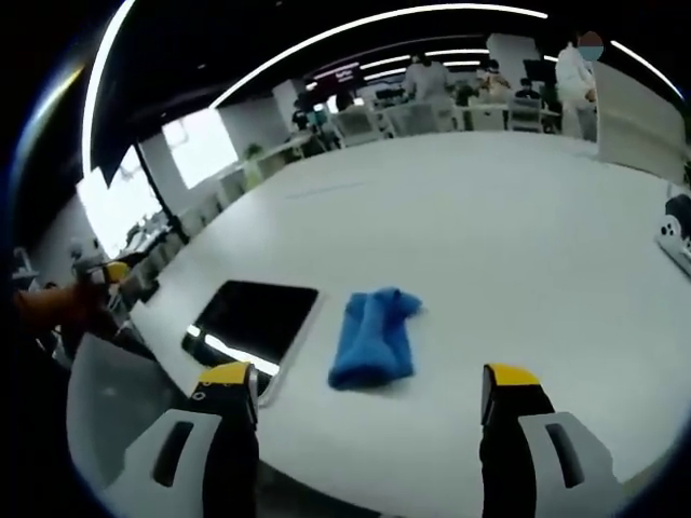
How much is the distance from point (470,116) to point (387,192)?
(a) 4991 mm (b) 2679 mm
b
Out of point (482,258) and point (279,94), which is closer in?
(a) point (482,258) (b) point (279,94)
a
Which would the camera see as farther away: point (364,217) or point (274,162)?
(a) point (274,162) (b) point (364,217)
a
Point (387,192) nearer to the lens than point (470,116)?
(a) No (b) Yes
b
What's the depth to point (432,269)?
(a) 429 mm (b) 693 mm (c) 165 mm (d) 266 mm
d
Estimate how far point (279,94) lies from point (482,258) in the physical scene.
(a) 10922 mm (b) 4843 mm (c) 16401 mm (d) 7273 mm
d
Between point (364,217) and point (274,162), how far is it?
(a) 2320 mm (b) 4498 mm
b
